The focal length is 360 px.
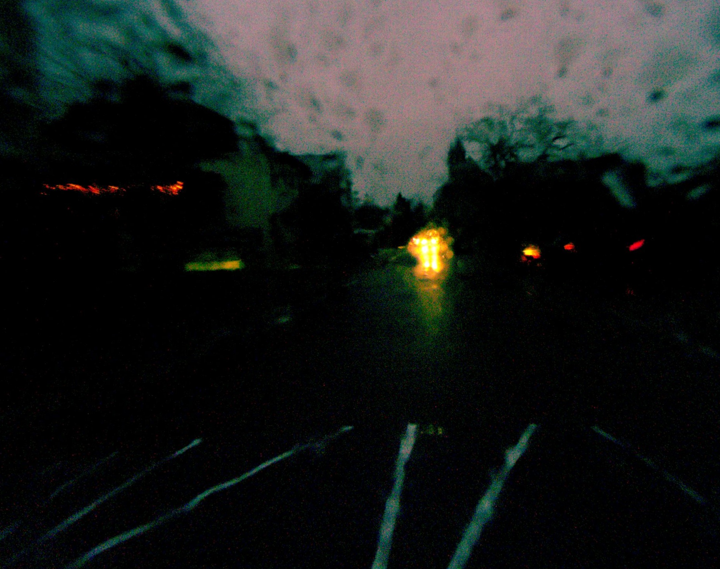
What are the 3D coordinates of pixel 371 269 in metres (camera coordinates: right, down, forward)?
(0.68, -0.77, 19.20)

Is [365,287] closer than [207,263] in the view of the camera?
Yes

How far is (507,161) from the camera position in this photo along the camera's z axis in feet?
86.6

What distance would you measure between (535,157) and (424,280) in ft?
75.6

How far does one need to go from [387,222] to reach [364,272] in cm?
4390

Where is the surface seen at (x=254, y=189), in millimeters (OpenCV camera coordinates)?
(-5462, -4992, 19322)

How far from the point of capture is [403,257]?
99.3 ft

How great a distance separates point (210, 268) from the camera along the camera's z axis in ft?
53.1

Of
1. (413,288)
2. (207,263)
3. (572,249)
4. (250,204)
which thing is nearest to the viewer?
(413,288)

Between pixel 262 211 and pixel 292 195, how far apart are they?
6.01 metres

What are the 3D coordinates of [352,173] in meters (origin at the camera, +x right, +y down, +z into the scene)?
(-0.55, -8.25, 26.46)

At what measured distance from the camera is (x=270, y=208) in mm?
20660

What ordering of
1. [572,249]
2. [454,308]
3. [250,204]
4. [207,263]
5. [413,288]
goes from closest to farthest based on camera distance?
[454,308] < [413,288] < [572,249] < [207,263] < [250,204]

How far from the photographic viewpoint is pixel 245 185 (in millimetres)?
19332

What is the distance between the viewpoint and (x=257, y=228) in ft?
64.7

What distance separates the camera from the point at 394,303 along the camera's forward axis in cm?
945

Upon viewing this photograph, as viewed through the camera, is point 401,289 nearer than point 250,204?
Yes

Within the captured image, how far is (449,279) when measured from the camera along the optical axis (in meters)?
13.8

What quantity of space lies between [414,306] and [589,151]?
13830mm

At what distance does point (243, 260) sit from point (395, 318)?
10.9m

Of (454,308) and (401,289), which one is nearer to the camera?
(454,308)

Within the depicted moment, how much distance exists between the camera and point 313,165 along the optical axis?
37.8m

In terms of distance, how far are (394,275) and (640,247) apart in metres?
11.3
